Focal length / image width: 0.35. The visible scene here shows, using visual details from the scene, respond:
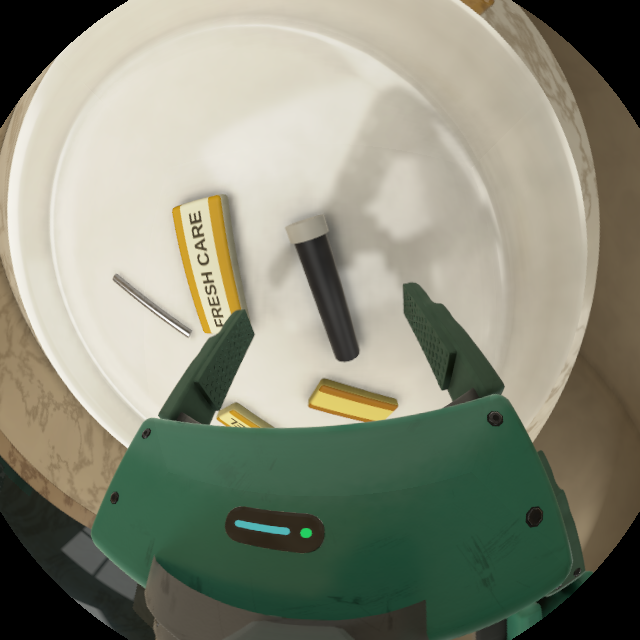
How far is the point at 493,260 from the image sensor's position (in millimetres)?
154

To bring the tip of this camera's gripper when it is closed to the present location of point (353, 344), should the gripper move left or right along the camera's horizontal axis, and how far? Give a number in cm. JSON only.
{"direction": "right", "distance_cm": 2.6}

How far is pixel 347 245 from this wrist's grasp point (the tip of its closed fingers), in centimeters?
5.6

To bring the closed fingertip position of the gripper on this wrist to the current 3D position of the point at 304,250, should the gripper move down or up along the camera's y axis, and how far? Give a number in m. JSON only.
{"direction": "up", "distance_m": 0.040}

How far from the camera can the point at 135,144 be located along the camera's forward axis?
0.110m

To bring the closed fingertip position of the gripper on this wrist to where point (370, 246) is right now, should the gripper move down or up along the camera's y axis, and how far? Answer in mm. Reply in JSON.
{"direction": "up", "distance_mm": 50}

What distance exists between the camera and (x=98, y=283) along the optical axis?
0.184 metres

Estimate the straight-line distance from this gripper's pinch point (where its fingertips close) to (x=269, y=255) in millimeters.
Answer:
65

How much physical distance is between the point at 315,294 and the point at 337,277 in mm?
20

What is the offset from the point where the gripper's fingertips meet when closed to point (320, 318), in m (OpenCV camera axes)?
(-0.002, 0.005, 0.050)

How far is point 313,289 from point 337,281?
1.8 centimetres

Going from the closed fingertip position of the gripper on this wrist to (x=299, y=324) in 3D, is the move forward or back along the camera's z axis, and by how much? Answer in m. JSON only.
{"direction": "forward", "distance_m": 0.054}

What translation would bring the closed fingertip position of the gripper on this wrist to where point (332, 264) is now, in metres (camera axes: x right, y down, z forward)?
(0.006, -0.033, 0.007)

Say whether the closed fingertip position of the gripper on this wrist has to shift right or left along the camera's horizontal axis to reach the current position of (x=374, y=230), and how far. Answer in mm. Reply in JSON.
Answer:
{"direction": "right", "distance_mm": 38}

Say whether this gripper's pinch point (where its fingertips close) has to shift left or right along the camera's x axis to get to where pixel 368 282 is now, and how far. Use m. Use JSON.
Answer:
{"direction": "right", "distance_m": 0.037}

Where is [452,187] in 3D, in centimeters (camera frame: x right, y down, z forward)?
(10.2, -10.2, 13.1)

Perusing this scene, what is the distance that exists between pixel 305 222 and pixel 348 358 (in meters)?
0.116

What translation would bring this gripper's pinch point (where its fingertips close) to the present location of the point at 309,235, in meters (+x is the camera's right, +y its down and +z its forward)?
(-0.009, -0.048, -0.010)

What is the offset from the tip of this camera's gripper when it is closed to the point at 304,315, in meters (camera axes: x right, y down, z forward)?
(-0.016, 0.002, 0.049)

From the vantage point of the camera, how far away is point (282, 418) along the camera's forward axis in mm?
278
